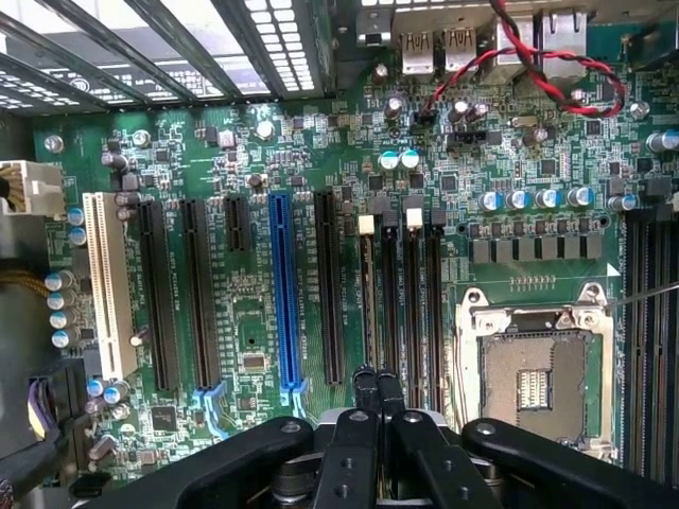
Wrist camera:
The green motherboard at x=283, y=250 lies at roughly 19.0 cm from the camera.
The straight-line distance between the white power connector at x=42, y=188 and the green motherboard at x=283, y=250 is 10.8 cm.
